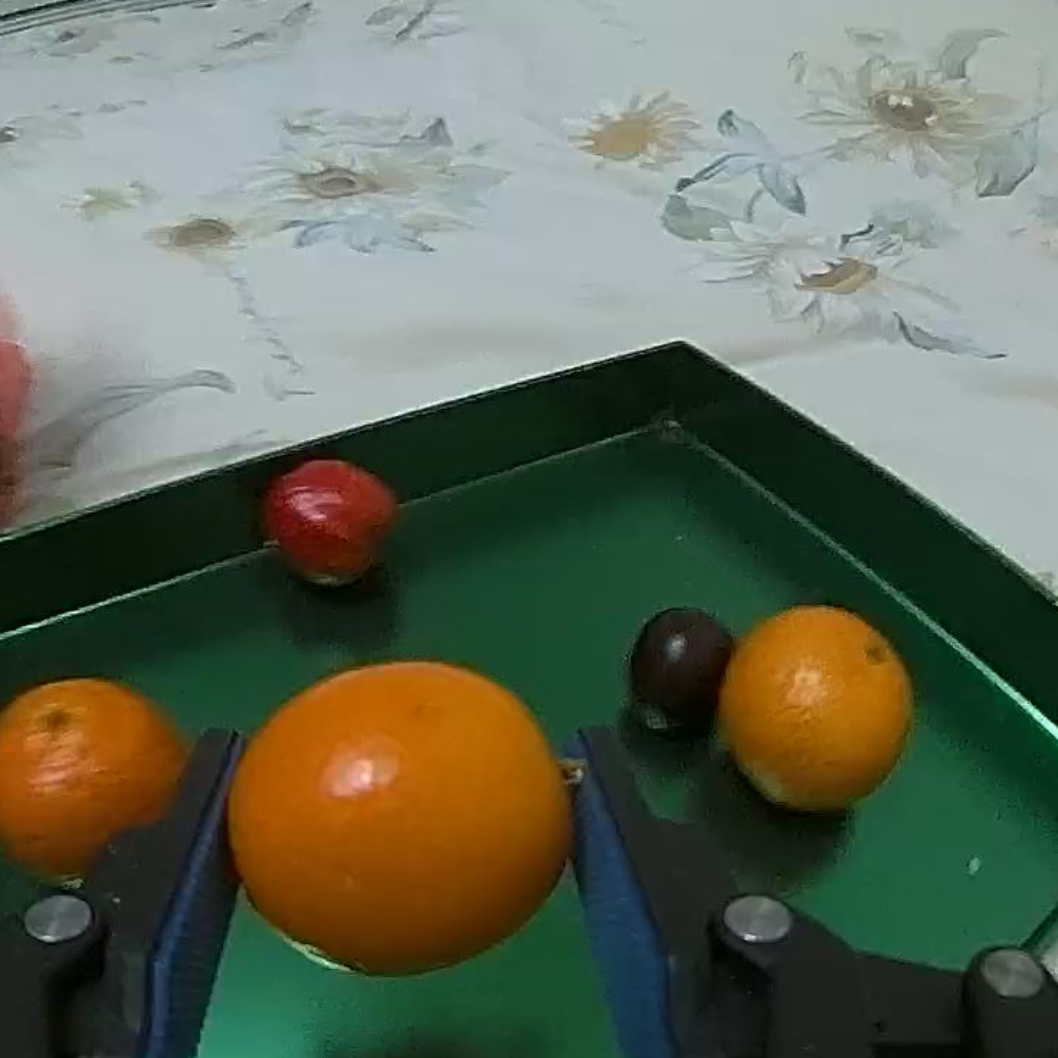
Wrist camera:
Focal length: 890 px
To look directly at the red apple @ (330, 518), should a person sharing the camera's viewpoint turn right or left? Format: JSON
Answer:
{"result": "left"}
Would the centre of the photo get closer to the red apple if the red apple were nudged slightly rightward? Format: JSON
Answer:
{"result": "yes"}
